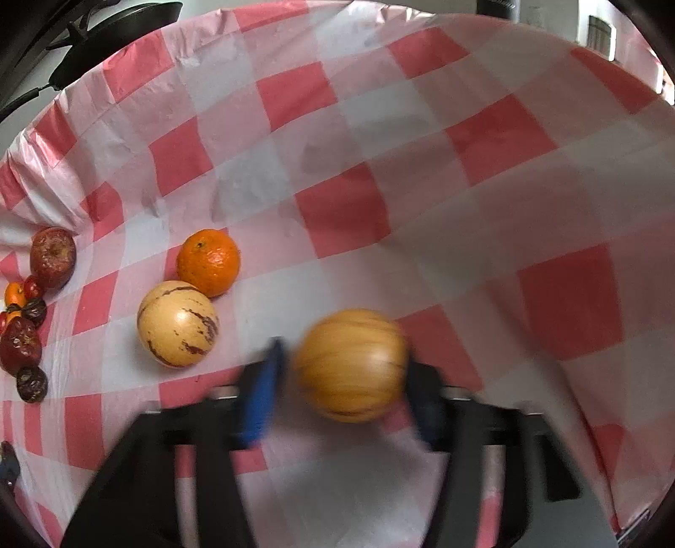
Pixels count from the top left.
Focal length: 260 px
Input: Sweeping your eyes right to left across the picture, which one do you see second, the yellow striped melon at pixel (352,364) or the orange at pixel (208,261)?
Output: the orange
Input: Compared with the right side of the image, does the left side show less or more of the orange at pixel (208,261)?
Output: more
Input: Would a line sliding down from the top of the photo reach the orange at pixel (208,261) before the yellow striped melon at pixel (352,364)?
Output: yes
